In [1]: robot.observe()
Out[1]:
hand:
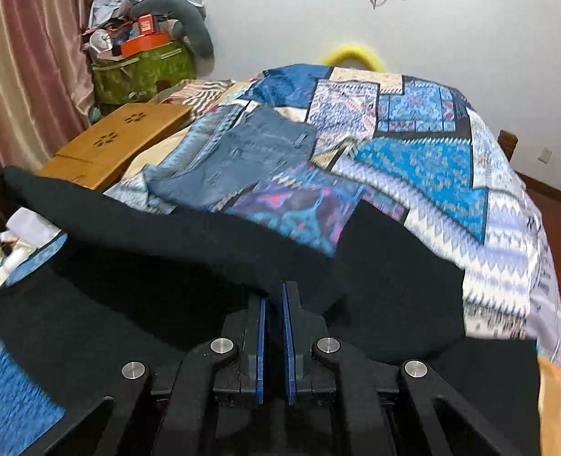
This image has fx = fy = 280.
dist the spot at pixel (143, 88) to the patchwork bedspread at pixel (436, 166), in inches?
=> 59.8
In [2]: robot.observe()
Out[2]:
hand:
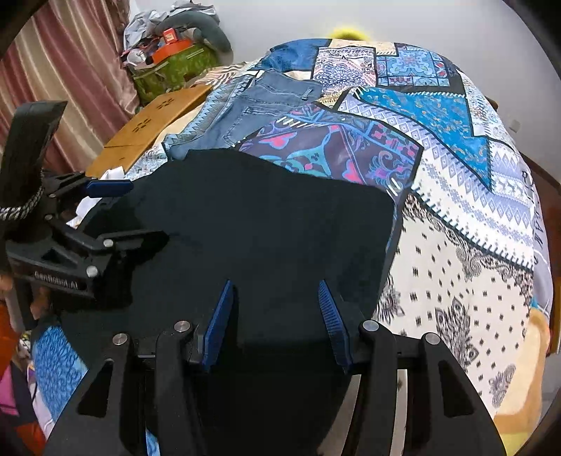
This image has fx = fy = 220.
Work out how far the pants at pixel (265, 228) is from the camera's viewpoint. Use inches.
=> 5.7
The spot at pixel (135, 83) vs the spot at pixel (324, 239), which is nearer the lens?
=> spot at pixel (324, 239)
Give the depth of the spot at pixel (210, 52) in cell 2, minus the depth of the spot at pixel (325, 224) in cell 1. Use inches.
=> 32.7
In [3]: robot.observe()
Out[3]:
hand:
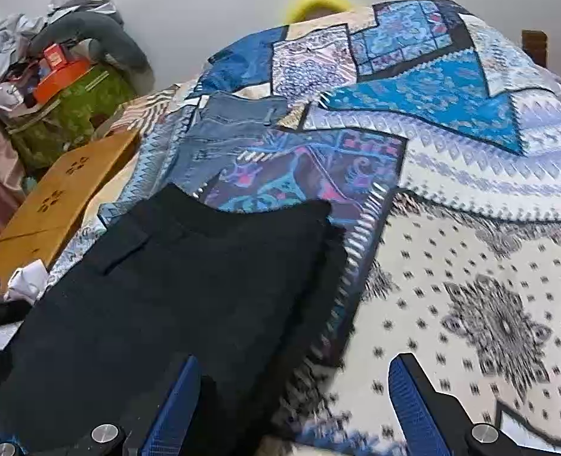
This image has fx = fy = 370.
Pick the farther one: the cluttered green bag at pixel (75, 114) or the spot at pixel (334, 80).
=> cluttered green bag at pixel (75, 114)
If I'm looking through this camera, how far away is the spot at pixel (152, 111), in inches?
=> 40.6
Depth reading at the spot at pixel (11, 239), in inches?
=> 28.4
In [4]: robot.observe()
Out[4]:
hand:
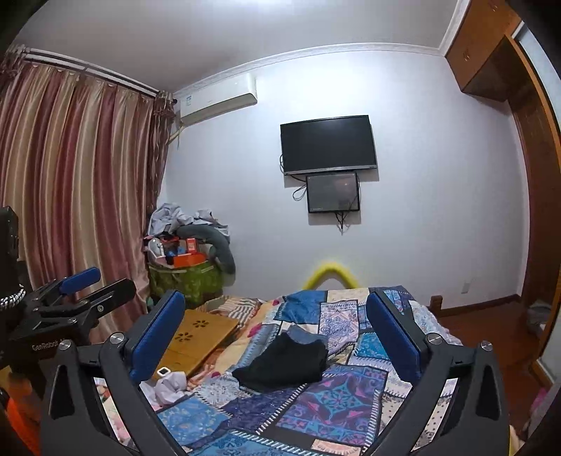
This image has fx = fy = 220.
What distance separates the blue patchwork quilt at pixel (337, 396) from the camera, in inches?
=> 15.1
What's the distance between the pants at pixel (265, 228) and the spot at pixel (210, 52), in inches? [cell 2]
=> 69.5
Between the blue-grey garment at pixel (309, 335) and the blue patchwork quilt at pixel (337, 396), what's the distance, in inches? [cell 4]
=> 14.6
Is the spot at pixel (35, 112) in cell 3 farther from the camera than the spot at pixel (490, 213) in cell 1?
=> Yes
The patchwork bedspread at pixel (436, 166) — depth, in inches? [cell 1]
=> 17.0
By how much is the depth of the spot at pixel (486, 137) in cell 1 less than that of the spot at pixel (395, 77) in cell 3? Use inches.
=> 5.9
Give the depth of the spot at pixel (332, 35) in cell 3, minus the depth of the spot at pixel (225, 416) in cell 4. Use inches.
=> 12.6
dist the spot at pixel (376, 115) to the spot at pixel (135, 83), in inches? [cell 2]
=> 74.7
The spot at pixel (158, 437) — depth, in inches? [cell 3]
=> 2.9
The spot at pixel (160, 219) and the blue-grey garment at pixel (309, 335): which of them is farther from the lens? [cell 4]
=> spot at pixel (160, 219)
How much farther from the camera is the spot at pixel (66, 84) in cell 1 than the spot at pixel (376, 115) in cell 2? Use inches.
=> 38.4
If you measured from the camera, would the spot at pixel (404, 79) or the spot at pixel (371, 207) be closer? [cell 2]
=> spot at pixel (371, 207)
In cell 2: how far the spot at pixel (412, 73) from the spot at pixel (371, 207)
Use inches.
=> 19.3
